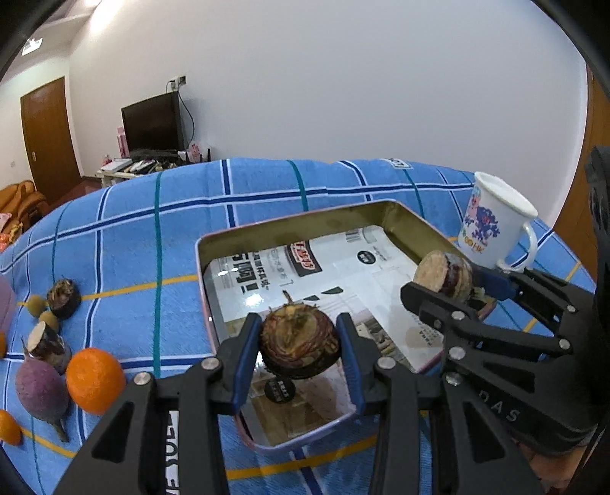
Prompt: Estimate, in the real 3D scene, the distance from the spot at (x=434, y=175) to the spot at (x=162, y=147). Use mm.
Response: 1770 mm

Prompt: The spot at (x=347, y=126) is how far from the spot at (x=250, y=288) (mm)?
Response: 1109 mm

Prompt: I want the one farther from the camera, the spot at (x=434, y=175) or the spot at (x=215, y=89).
Response: The spot at (x=215, y=89)

Prompt: Could you estimate how far the spot at (x=250, y=288) is from the camera (mm)?
Response: 186 mm

Prompt: Depth-wise, which is further back, the spot at (x=337, y=296) or the spot at (x=162, y=147)?
Response: The spot at (x=162, y=147)

Prompt: What's the distance to the spot at (x=347, y=126) from the camera position (mm)?
Response: 1005 mm

Prompt: Range to the spot at (x=165, y=104) (mm)?
Response: 1122 mm

